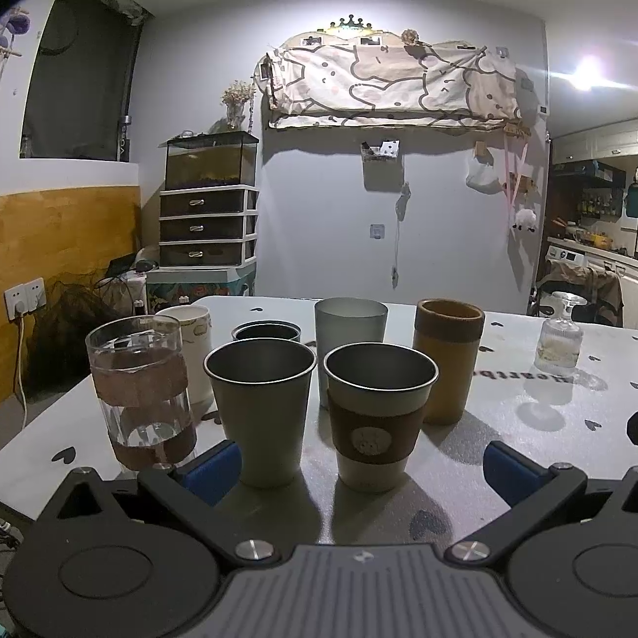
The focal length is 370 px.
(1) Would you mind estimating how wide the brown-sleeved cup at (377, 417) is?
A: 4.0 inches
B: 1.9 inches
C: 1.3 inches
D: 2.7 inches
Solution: D
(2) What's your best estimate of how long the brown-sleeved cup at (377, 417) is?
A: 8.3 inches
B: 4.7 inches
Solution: B
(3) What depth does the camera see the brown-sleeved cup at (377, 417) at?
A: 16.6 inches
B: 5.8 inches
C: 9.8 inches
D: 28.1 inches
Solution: C
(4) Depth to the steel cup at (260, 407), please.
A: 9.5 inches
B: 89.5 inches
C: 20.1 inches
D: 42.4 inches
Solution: A
